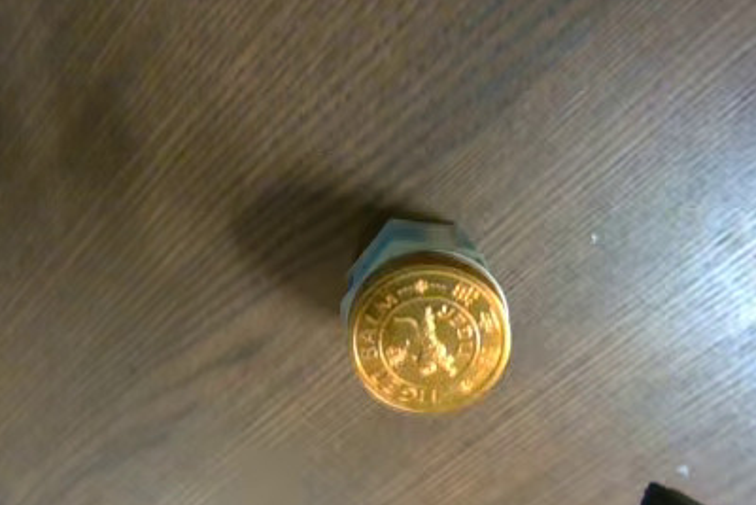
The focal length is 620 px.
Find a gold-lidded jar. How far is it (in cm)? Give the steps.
Position in the image: (422, 307)
Opposite edges: (343, 316), (507, 316)
Apparent size = 507 - 343 = 164 px
True size ≈ 3.8 cm
Distance = focal length × true size / apparent size = 620 × 3.8 / 164 = 14.4 cm
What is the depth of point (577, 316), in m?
0.192
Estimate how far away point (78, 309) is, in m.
0.213
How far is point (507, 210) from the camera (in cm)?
18.3
